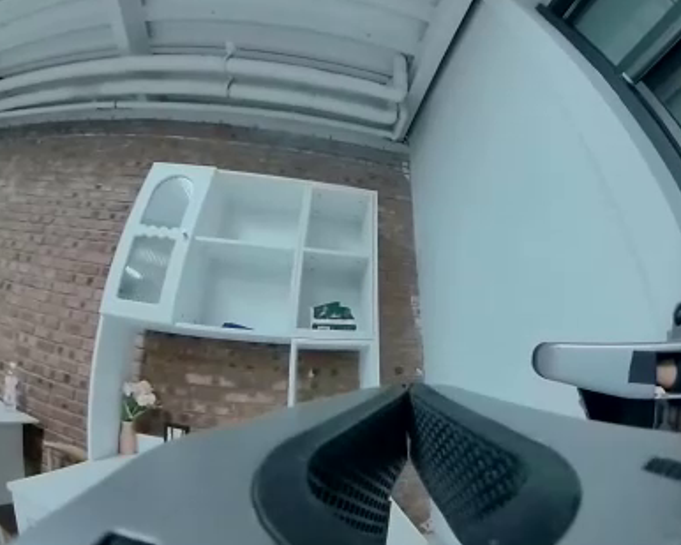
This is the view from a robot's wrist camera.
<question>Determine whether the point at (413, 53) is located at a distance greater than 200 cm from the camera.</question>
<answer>No</answer>
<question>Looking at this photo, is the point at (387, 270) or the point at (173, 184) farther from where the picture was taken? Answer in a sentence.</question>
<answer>I think the point at (387, 270).</answer>
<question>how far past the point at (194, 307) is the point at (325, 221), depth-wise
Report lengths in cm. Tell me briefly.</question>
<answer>Around 31.0 cm, I think.</answer>
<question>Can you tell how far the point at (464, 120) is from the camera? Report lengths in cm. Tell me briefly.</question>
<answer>Maybe 100.2 cm.</answer>
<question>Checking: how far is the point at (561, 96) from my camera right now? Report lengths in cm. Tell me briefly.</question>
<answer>Estimated at 46.7 cm.</answer>
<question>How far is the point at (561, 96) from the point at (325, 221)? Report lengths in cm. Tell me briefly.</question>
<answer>Looks like 111.4 cm.</answer>
